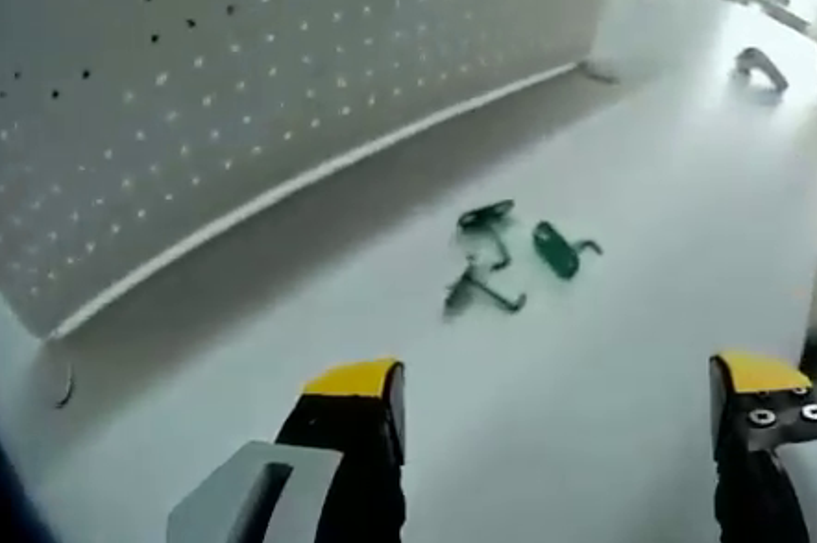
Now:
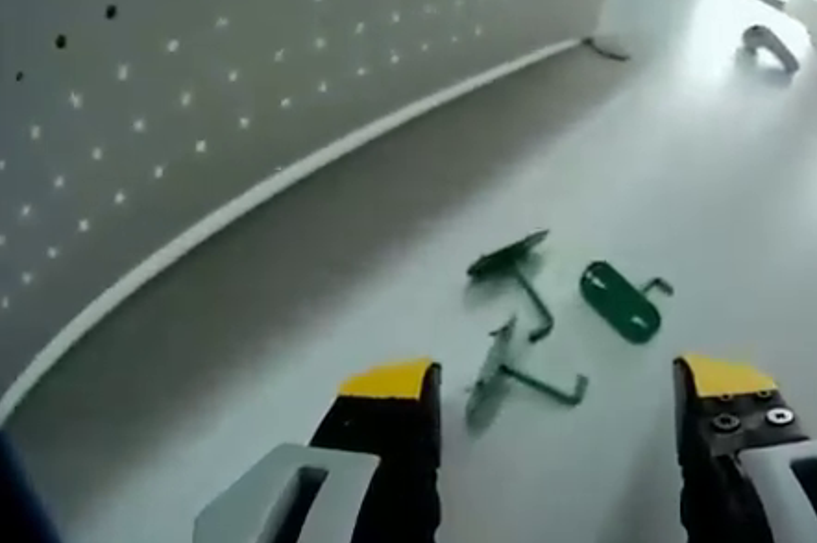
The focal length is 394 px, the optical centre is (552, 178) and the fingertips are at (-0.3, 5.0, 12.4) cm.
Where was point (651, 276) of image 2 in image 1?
[585, 238]
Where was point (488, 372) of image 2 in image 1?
[461, 279]
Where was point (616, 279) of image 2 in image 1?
[555, 236]
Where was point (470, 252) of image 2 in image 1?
[452, 217]
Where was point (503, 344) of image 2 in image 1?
[474, 267]
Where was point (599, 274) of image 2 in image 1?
[544, 231]
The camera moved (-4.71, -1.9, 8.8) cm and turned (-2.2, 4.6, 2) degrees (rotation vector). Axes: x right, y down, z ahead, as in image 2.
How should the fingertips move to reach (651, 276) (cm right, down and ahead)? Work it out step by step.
In image 1: (585, 238)
Lens distortion: small
With the camera's turn undone = (585, 238) rotated by (2.2, -4.6, -2) degrees = (555, 222)
Shift in x = 555 − 651 = -96 px
Pixels from centre = 555 − 552 = 3 px
Depth = (focal length × move right − pixels from centre × move ahead) ÷ shift = (394 × (-4.71) − 3 × 8.8) ÷ (-96) = (-1855.74 − 26.4) ÷ (-96) = -1882.14 ÷ (-96) = 19.6 cm
Right of the camera ≈ 5.2 cm
Down from the camera ≈ 5.1 cm
Offset = (right, down, depth) − fingertips = (5.2, 5.1, 19.6) − (-0.3, 5.0, 12.4) = (5.5, 0.1, 7.2) cm
If I closed now, would that point be between the fingertips? no
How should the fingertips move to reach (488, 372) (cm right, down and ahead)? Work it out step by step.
In image 1: (461, 279)
Lens distortion: too large to triangulate
Depth ≈ 13.8 cm
Right of the camera ≈ -2.5 cm
Down from the camera ≈ 7.5 cm
Offset = (right, down, depth) − fingertips = (-2.5, 7.5, 13.8) − (-0.3, 5.0, 12.4) = (-2.2, 2.5, 1.4) cm
If I closed now, would that point be between the fingertips? no
